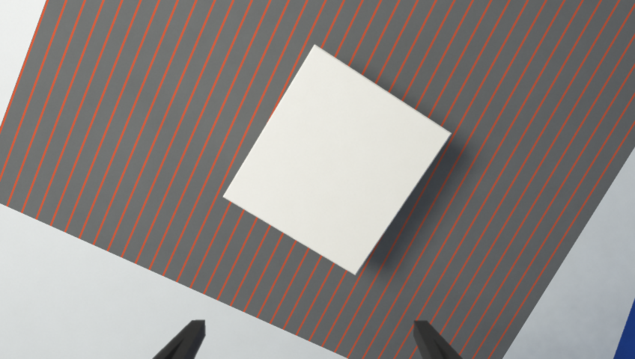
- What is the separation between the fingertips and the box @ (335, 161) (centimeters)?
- 12 cm
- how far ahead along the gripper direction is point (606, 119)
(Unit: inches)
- 7 in
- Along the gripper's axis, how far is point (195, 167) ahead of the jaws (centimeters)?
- 16 cm
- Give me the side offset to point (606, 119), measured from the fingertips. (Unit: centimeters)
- right 19 cm
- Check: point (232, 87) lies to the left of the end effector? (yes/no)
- yes
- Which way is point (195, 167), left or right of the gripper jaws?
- left
